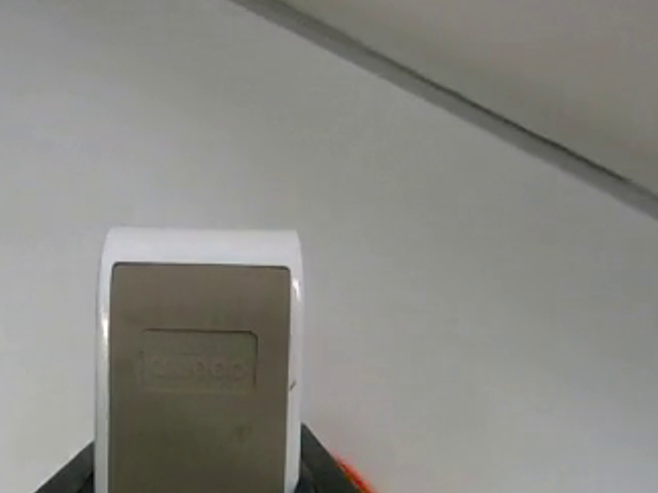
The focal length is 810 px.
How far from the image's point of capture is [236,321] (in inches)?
4.05

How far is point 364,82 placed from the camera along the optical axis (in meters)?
0.62

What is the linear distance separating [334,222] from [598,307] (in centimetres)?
17.2

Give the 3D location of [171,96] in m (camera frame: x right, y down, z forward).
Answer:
(-0.119, -0.112, 0.611)

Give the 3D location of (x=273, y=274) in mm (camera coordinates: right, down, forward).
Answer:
(-7, 4, 105)

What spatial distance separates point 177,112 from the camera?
60.1 cm

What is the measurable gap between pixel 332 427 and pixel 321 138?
0.22 m

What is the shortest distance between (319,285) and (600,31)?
0.742 feet

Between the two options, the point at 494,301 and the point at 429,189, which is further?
the point at 429,189

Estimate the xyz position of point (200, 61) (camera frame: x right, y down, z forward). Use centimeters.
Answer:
(-10.1, -14.2, 63.3)

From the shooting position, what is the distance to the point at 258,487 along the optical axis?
101 millimetres

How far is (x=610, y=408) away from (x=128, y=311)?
1.357 feet

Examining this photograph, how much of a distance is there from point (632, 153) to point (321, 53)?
0.769 ft

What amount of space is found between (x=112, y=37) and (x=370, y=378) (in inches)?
14.27

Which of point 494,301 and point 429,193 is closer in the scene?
point 494,301

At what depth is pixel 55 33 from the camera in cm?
65.5

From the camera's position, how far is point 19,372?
0.47 meters

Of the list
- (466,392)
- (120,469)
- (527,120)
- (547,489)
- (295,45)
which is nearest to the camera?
(120,469)

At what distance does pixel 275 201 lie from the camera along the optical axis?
55.1 centimetres

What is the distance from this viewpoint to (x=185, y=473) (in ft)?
0.33

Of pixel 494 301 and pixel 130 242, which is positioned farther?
pixel 494 301

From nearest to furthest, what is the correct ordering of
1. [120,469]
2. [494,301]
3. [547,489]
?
[120,469], [547,489], [494,301]

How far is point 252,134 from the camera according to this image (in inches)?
23.15
